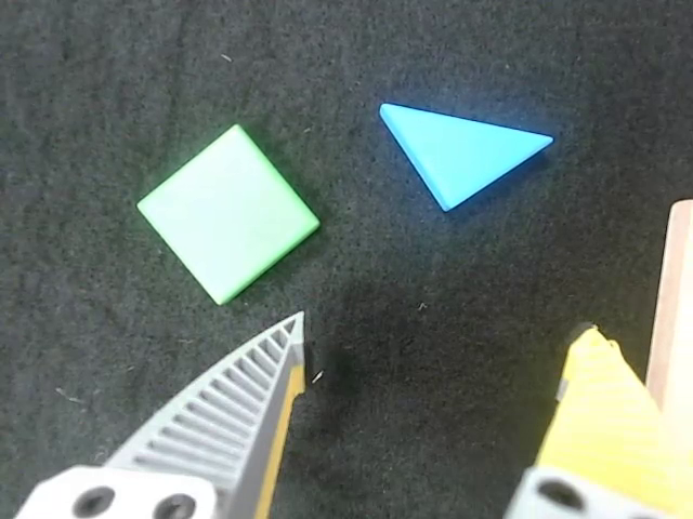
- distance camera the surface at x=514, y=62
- ~14.3 cm
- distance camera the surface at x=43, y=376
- ~14.0 cm
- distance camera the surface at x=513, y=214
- ~14.2 cm
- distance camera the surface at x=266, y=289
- ~14.1 cm
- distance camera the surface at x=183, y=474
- ~7.9 cm
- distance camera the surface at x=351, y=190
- ~14.2 cm
